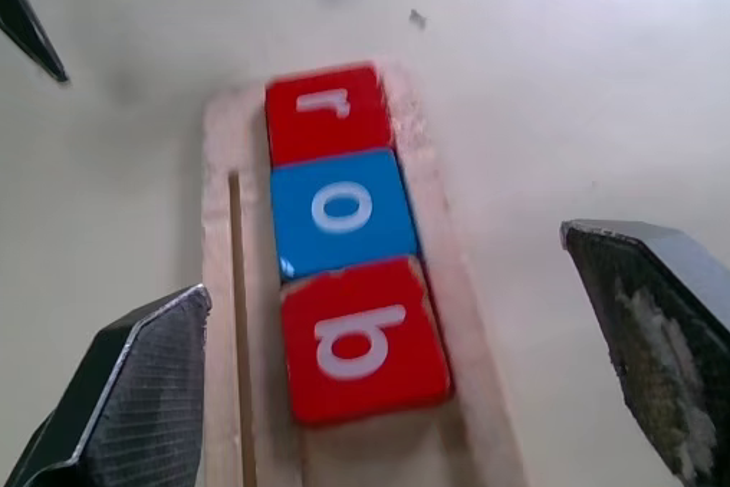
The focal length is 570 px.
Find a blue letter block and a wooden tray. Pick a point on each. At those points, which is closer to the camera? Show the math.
Blue letter block: pixel (341, 207), depth ≈ 13.4 cm
Wooden tray: pixel (286, 483), depth ≈ 10.8 cm
Comparison: 10.8 < 13.4
Closer: wooden tray
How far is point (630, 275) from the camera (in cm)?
7.8
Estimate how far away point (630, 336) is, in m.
0.081
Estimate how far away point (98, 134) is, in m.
0.159
